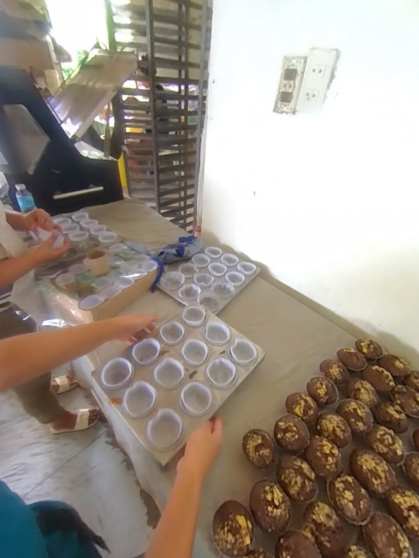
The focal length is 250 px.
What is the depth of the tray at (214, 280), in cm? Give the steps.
Edge pixels: (157, 287), (259, 271)
Physical size ≈ 36.4 cm
Size in pixels = √((259 - 157)² + (287 - 271)²) = 103 px
Distance from the camera = focal length × physical size / size in pixels = 250 × 36.4 / 103 = 88.3 cm
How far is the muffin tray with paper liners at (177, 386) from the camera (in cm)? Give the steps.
Edge pixels: (231, 326), (132, 433)
Physical size ≈ 34.9 cm
Size in pixels = √((231 - 132)² + (433 - 326)²) = 146 px
Distance from the camera = focal length × physical size / size in pixels = 250 × 34.9 / 146 = 59.8 cm
